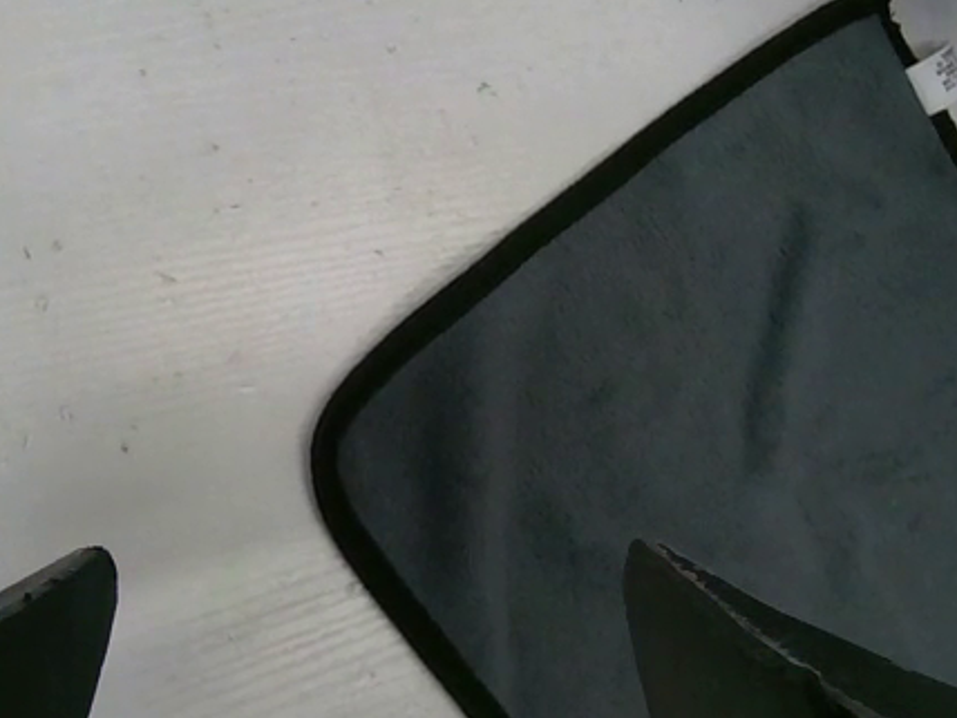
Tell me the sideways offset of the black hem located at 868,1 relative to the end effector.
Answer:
Right 18.4 centimeters.
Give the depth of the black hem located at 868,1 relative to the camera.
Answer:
33.3 centimeters.
